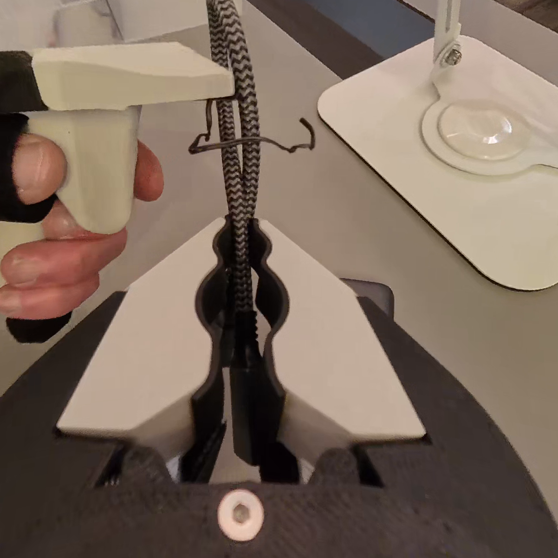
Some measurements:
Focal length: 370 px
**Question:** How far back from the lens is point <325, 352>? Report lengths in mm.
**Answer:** 82 mm.

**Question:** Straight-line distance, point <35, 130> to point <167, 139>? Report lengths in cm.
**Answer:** 22.2 cm.

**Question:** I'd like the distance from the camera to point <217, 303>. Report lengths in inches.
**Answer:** 4.2 in.

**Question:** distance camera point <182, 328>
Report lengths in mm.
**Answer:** 83 mm.

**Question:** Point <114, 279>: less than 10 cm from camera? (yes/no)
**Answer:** No.

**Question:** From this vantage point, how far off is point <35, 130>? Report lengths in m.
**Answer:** 0.109 m.

